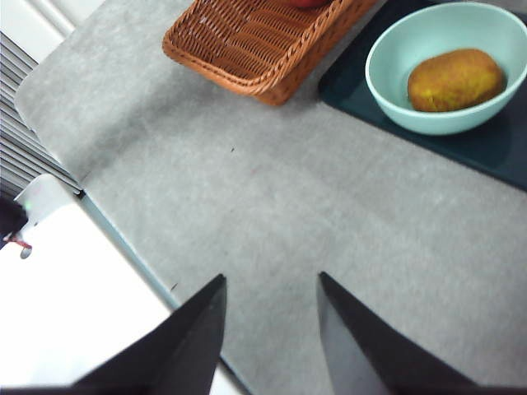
The gripper should point straight at the teal bowl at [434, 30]. How far must it move in each in-plane direction?
Shift 14.7 cm right and 9.0 cm up.

Is the dark teal plate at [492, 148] left or right of the gripper, and by how much?
18.0 cm right or so.

How far does the hand have to reach forward to get level with the teal bowl?
Around 26.2 cm forward.

